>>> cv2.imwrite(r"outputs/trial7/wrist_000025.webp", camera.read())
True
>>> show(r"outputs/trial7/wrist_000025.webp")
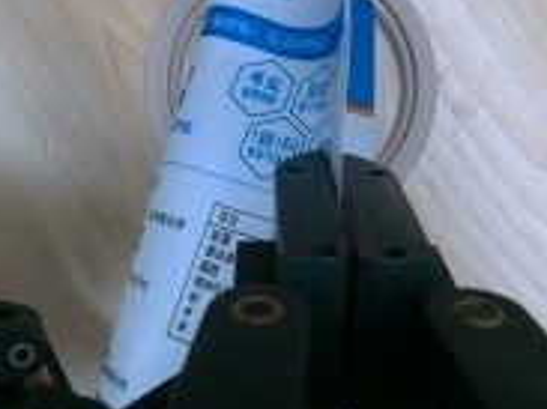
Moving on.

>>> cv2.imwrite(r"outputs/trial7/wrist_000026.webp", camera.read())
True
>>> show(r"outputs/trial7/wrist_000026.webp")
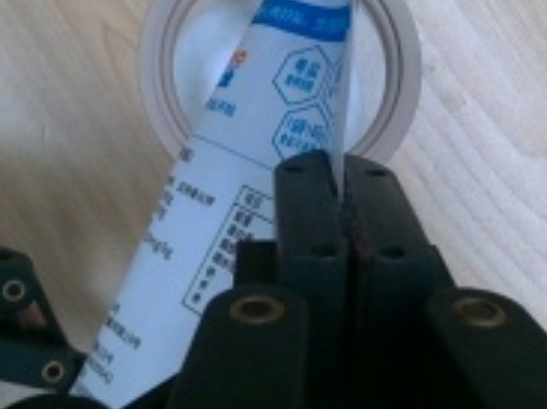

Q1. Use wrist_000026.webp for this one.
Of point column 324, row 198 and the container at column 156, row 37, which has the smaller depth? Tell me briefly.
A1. Point column 324, row 198 is closest.

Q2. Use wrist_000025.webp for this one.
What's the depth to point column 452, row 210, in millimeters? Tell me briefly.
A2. Close to 273 mm.

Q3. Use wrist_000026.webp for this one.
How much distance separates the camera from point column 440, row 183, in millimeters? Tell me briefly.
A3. Looks like 278 mm.

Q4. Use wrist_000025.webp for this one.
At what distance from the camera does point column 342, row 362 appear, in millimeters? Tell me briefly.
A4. Estimated at 85 mm.

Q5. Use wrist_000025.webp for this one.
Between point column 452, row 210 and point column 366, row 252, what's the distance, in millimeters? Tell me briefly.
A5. I'd say 200 mm.

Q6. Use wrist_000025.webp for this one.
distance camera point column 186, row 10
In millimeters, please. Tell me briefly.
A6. Maybe 166 mm.

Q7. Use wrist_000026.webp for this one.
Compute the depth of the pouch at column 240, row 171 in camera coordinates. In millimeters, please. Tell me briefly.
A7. Its depth is about 143 mm.

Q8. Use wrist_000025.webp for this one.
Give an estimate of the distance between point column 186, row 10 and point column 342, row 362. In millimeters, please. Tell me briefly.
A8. It comes to 113 mm.

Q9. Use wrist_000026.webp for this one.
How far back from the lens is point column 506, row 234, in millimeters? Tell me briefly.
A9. Roughly 281 mm.

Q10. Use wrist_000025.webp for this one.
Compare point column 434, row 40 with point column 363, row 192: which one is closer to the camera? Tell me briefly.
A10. That's point column 363, row 192.

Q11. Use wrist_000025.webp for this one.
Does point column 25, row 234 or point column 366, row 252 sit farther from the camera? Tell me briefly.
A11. Point column 25, row 234, I'd say.

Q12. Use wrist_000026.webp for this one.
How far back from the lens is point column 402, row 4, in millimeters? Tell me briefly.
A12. 182 mm or so.

